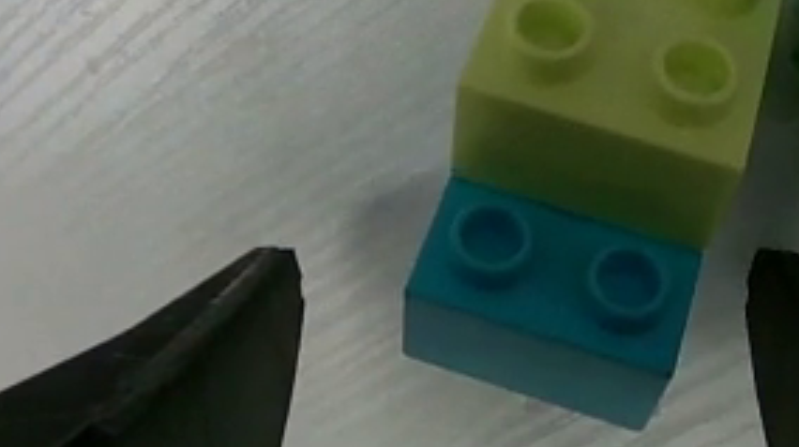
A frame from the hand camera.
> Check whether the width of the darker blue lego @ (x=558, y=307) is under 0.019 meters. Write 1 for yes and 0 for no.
0
